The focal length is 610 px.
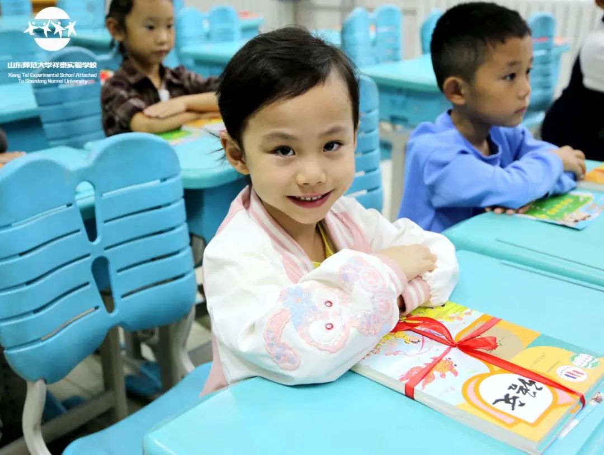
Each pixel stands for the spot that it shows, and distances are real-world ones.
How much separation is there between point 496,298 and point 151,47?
1554 millimetres

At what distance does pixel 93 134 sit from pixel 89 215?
36.7 inches

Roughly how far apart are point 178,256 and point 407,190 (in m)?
0.61

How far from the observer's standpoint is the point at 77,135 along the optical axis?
2.07m

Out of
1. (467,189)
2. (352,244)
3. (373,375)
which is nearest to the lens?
(373,375)

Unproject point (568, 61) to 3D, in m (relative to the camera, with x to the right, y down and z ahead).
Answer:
(2.11, -1.31, 4.86)

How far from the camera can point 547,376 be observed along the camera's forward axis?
2.37ft

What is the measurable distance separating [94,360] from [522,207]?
1442 millimetres

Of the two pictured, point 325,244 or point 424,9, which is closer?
point 325,244

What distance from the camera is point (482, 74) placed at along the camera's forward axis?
4.74 ft

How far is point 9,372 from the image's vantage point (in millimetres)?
1553

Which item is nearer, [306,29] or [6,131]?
[306,29]

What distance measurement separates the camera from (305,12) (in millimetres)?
6316

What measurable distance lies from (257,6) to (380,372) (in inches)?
250

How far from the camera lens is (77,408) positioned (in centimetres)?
147

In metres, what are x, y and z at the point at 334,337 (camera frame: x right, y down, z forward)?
(0.04, 0.13, 0.74)

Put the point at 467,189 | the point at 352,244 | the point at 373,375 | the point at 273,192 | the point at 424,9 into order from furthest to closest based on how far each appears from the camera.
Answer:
1. the point at 424,9
2. the point at 467,189
3. the point at 352,244
4. the point at 273,192
5. the point at 373,375

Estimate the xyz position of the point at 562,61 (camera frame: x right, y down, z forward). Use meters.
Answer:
(2.07, -1.32, 4.88)

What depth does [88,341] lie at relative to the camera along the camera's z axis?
1142 millimetres

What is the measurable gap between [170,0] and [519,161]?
1.35m

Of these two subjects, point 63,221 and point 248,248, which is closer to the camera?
point 248,248

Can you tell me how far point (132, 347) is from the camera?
2.01m

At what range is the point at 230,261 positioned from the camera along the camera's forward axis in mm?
824
